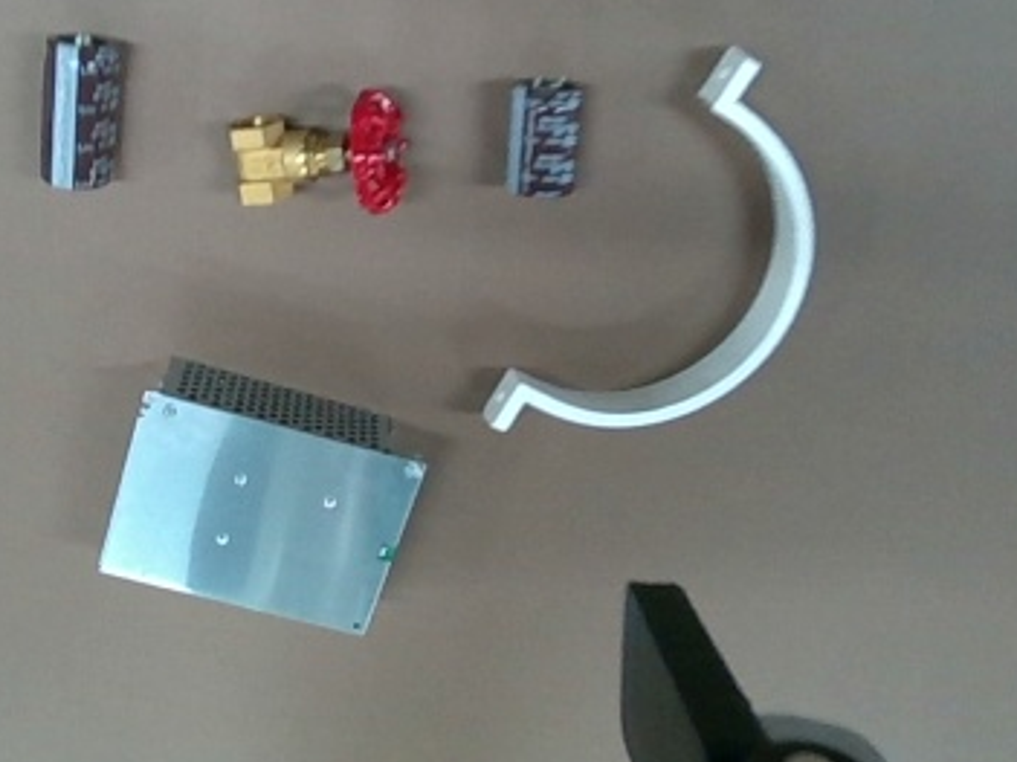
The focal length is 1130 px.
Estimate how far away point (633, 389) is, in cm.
53.2
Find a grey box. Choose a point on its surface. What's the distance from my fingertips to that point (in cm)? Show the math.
Where the fingertips would meet: at (292, 642), depth ≈ 16.4 cm
Grey box: at (268, 496), depth ≈ 50.8 cm
Ahead = object depth − fingertip depth = 50.8 − 16.4 = 34.4 cm
Right of the fingertips ≈ -3.3 cm
Down from the fingertips ≈ 6.4 cm
Total distance = √(ahead² + right² + down²) = √(34.4² + (-3.3)² + 6.4²) = 35.1 cm
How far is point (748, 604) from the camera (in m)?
0.575
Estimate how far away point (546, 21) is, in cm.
48.2
